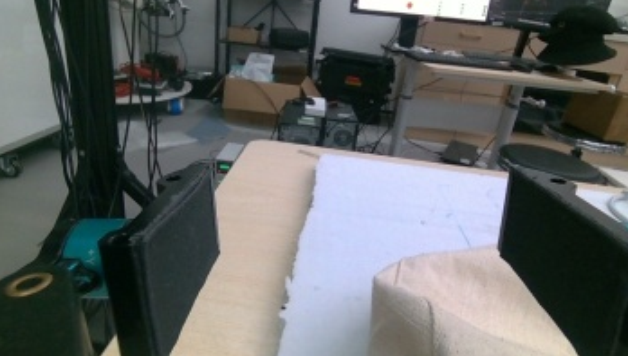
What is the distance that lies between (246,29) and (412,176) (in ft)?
8.946

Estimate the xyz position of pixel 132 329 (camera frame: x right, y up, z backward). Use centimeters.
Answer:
(-3.1, -2.6, -6.8)

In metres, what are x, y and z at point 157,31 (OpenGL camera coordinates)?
(-1.216, 1.141, -3.043)

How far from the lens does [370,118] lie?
2875 millimetres

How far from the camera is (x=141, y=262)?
66 mm

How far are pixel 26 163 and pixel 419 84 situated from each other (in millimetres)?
2265

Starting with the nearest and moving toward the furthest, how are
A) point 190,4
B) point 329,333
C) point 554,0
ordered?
1. point 329,333
2. point 554,0
3. point 190,4

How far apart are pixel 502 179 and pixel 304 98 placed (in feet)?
4.550

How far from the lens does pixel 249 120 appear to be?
258.6cm

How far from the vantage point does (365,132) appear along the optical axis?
2765 millimetres

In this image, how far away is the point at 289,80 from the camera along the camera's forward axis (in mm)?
2626

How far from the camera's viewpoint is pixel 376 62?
270.2cm

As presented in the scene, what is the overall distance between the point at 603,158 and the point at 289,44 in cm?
233.2

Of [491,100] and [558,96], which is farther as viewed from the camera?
[491,100]

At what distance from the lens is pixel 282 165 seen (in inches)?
18.51

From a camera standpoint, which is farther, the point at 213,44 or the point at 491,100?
the point at 213,44

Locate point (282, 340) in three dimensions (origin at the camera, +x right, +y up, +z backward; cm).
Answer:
(-1.7, -8.6, -20.9)

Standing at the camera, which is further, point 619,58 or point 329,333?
point 619,58

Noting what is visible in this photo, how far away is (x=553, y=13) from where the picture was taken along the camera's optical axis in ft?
5.745

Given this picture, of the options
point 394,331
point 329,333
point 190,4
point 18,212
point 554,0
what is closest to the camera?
point 394,331

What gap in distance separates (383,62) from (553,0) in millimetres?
1128

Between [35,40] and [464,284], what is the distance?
246.0 cm

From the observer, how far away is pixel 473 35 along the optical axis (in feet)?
7.949
